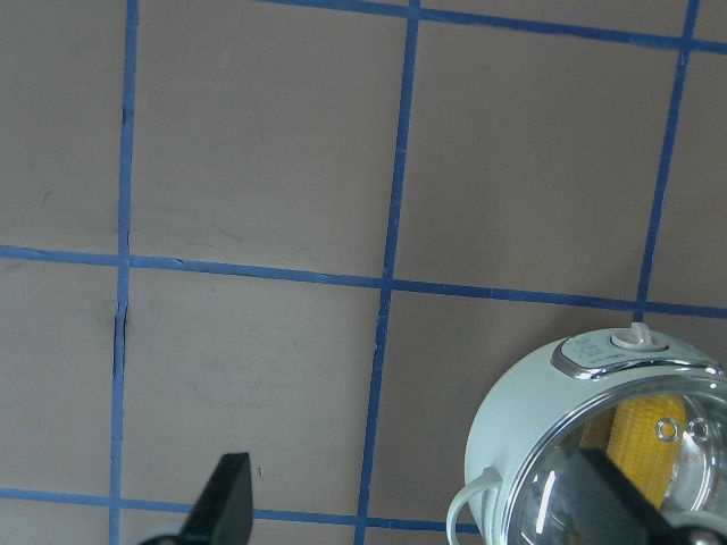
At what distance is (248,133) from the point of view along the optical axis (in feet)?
1.52

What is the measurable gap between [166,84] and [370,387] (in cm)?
32.9

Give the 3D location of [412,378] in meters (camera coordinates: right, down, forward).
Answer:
(0.042, 0.102, 0.499)

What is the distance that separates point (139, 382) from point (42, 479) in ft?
0.46

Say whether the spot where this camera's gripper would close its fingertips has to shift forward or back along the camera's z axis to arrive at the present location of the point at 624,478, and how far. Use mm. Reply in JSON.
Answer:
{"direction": "back", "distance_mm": 34}

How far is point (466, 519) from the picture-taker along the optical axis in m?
0.52

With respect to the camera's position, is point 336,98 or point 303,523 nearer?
point 336,98

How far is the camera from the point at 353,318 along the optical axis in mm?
489

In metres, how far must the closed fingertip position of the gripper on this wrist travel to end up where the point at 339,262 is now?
0.33

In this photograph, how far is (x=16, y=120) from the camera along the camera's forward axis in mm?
457

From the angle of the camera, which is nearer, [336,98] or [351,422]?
[336,98]

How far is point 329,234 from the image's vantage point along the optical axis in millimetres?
478

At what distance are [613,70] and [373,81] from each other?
21.4 cm

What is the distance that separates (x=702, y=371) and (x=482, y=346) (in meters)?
0.18

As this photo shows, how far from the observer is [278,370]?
19.47 inches

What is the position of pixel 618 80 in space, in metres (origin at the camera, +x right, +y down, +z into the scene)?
(0.222, -0.170, 0.466)

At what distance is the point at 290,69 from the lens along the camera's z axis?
1.500ft

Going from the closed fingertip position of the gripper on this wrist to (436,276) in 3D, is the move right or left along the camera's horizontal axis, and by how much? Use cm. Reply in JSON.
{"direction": "right", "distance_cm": 5.1}

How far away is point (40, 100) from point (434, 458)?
484mm

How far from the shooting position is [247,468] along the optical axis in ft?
0.46

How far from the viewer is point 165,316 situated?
1.589ft

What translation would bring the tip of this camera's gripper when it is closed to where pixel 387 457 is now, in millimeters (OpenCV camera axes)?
(7, 121, 349)

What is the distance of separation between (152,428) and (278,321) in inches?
6.29

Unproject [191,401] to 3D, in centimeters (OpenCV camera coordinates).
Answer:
(-16.7, 12.3, 49.6)

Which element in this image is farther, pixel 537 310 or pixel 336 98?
pixel 537 310
